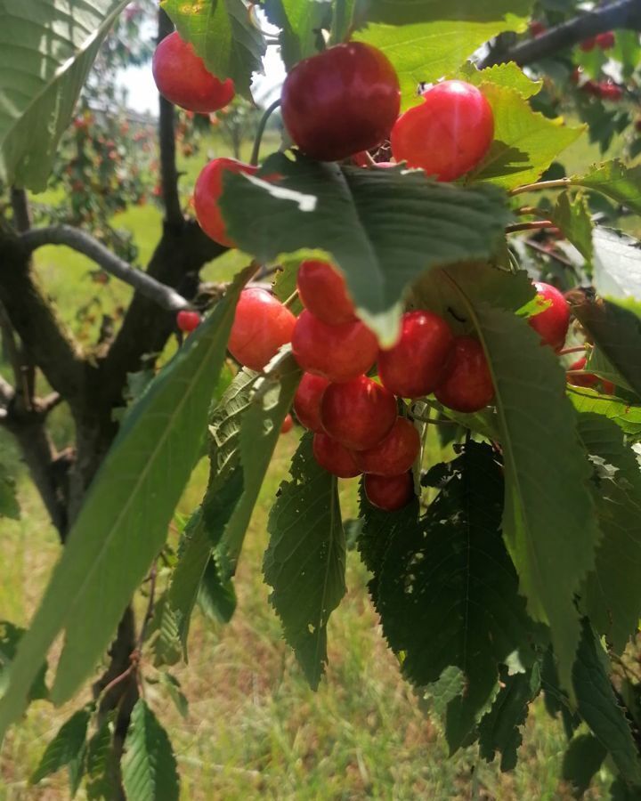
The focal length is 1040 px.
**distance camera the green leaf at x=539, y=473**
The depth is 21.9cm.

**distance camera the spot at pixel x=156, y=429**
The depth is 20.4cm.

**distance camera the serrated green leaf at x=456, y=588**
The depth is 26.7cm.

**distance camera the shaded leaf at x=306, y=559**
The depth is 28.1cm.

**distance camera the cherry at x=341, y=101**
The depth is 20.4cm.

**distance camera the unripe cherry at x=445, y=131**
The depth is 21.4cm.

